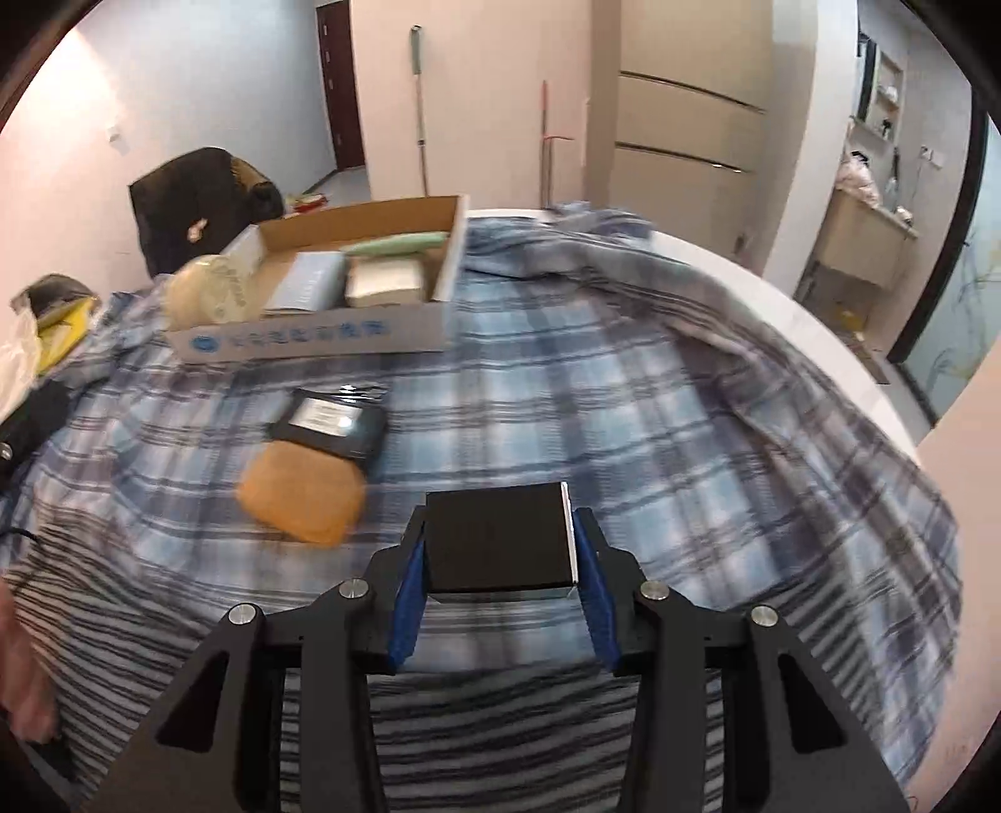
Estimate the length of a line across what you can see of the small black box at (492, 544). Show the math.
Actual span ≈ 3.9 cm
Edge pixels: (424, 550), (573, 538)
Span in pixels = √((573 − 424)² + (550 − 538)²) = 149 px
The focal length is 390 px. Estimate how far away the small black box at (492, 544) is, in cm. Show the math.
Distance from the camera = focal length × actual span / span in pixels = 390 × 3.9 / 149 = 10.2 cm
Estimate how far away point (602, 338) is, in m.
0.249
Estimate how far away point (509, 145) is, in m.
1.285
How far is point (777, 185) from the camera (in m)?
1.008
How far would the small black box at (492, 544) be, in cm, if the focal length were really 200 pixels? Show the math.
Distance from the camera = focal length × actual span / span in pixels = 200 × 3.9 / 149 = 5.2 cm
